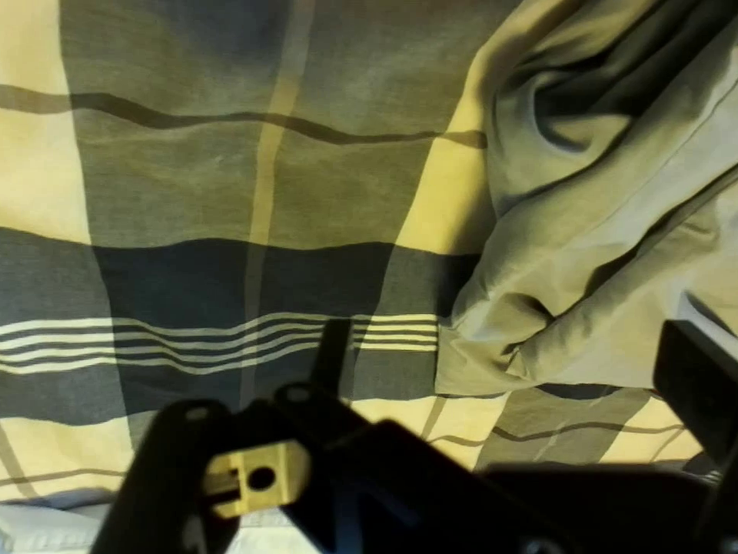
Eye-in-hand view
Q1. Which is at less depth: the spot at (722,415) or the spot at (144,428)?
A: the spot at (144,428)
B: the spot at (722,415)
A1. B

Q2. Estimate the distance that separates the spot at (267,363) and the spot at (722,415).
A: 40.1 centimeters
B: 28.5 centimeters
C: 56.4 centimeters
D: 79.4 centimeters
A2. B

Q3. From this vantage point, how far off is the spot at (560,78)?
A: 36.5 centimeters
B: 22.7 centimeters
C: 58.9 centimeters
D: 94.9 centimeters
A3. B

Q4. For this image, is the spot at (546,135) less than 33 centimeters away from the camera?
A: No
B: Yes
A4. B

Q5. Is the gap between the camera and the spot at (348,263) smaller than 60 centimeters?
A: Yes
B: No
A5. A

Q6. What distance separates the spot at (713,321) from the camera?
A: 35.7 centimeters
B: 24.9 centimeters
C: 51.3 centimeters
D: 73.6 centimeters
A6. A

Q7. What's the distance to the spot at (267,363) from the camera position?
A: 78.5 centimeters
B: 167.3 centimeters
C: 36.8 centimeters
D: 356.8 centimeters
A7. C

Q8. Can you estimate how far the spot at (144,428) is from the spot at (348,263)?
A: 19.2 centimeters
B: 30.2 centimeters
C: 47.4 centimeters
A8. A

